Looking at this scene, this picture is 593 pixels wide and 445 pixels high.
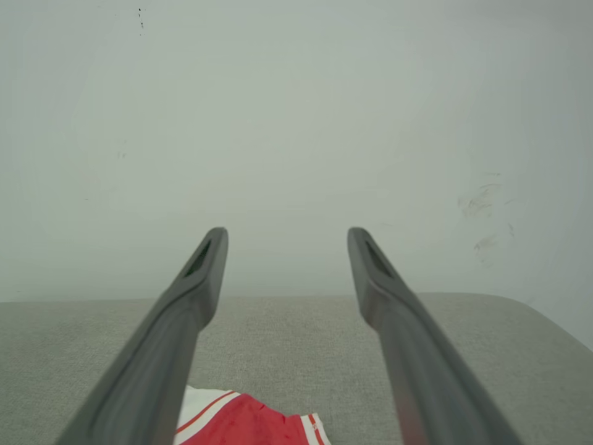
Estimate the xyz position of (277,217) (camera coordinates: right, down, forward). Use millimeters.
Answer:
(-41, -10, 642)

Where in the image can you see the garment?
[242, 423]

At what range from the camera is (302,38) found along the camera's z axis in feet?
1.822

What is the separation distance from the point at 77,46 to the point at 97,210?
340mm

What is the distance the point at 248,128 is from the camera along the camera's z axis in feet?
1.967

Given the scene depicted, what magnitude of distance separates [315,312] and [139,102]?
0.534m

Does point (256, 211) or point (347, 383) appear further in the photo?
point (256, 211)

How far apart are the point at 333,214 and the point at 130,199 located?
44.4cm

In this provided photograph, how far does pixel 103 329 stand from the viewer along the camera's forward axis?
1.392 ft

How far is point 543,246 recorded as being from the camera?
25.16 inches

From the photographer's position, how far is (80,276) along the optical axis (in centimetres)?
69.5

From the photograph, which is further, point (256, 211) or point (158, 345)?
point (256, 211)

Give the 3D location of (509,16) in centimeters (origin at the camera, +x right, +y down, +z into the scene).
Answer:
(38.5, -37.1, 53.3)

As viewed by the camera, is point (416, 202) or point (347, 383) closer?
point (347, 383)

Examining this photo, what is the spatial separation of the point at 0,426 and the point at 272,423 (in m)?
0.269

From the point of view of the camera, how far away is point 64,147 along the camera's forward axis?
62.2cm

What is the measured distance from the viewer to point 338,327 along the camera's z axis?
407 mm

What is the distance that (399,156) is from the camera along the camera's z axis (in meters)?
0.603
